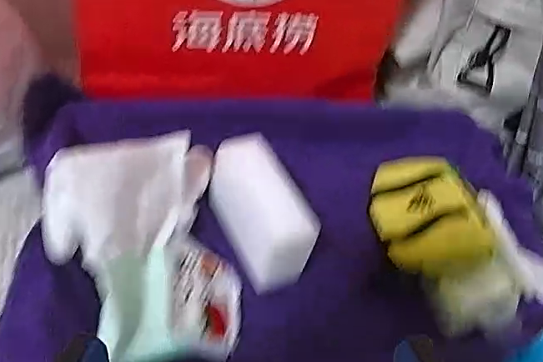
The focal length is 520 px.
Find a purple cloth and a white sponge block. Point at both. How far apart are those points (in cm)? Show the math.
Purple cloth: at (302, 324), depth ≈ 30.1 cm
White sponge block: at (264, 216), depth ≈ 28.6 cm
Difference across the image ≈ 6.9 cm
Depth difference = 30.1 - 28.6 = 1.5 cm
Distance = sqrt(difference across the image^2 + depth difference^2) = sqrt(6.9^2 + 1.5^2) = 7.1 cm
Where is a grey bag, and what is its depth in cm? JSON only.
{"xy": [477, 32], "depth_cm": 37.4}
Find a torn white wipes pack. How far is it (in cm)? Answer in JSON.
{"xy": [135, 249], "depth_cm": 26.0}
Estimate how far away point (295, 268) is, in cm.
30.8
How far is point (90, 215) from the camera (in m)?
0.24
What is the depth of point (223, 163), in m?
0.31
